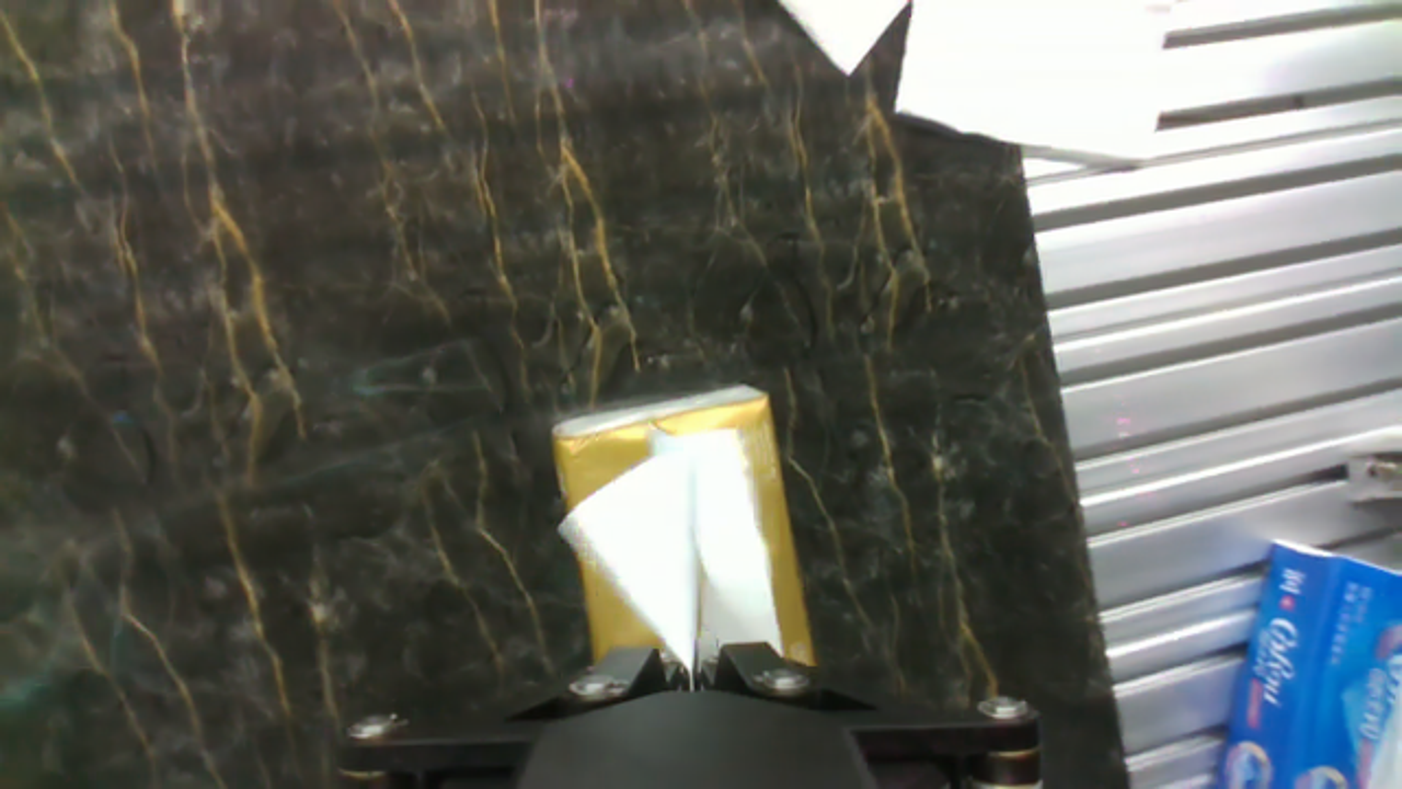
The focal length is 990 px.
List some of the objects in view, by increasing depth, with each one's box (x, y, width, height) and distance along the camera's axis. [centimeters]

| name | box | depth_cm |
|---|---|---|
| yellow tissue pack | [552, 386, 263, 278] | 40.0 |
| white paper sheet | [896, 0, 274, 160] | 49.3 |
| blue box | [1220, 544, 182, 245] | 49.5 |

